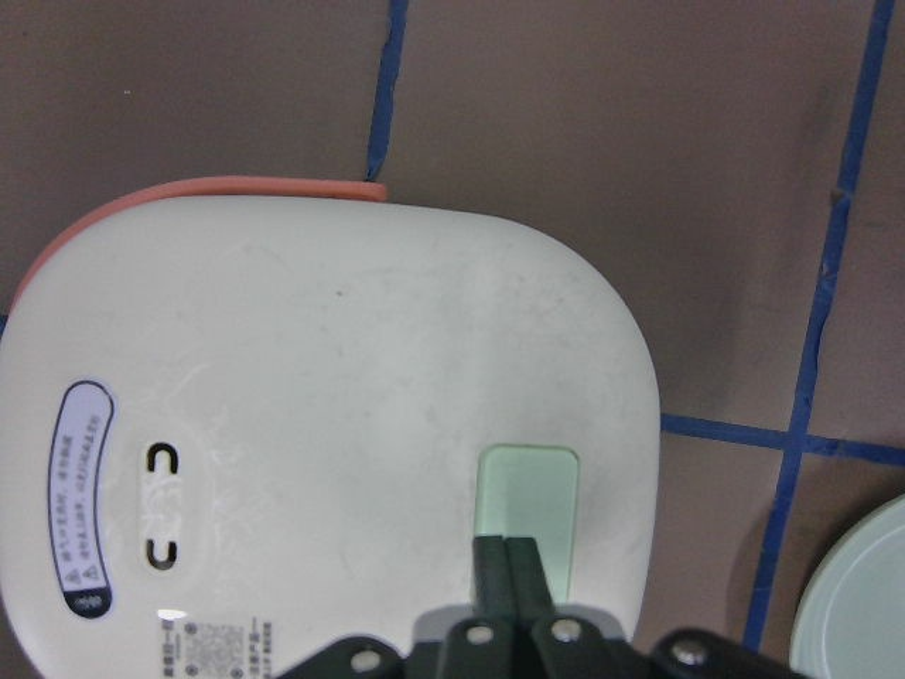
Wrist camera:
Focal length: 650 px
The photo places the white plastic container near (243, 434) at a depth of 165 millimetres.
